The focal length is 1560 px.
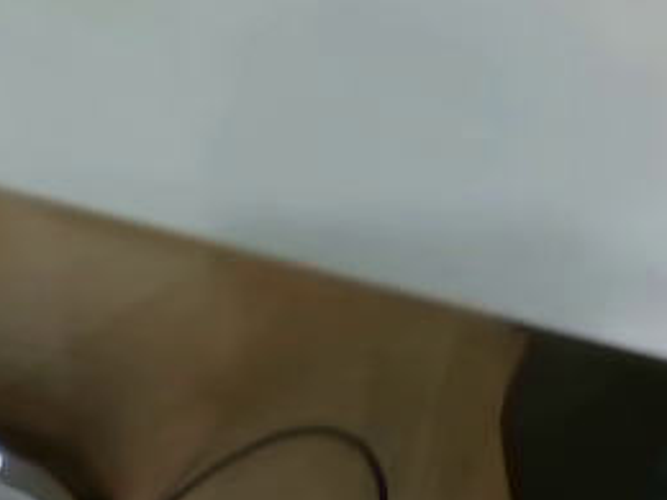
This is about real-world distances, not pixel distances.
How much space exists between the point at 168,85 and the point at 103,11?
0.03 m

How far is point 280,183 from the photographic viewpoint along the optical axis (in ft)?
1.33

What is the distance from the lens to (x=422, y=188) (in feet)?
1.34

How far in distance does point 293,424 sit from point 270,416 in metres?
0.02

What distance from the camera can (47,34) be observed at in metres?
0.40

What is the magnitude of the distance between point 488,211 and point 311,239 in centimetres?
4.6

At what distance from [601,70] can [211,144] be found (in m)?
0.10

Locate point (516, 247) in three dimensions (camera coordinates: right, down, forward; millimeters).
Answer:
(47, -1, 415)

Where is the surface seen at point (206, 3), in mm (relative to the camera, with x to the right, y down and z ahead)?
(-32, -63, 399)

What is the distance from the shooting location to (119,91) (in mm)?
398

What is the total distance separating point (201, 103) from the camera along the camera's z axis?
15.79 inches

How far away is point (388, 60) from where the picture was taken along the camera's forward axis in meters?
0.41

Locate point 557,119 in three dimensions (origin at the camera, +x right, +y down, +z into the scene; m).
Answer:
(0.057, -0.034, 0.413)

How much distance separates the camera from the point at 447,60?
0.41 metres

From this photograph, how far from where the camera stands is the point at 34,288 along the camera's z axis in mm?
1017

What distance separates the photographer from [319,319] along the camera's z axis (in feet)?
3.43

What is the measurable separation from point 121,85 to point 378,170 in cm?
7.0

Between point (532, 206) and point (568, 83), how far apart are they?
0.108ft

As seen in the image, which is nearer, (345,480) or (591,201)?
(591,201)

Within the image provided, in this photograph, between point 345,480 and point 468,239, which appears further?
point 345,480
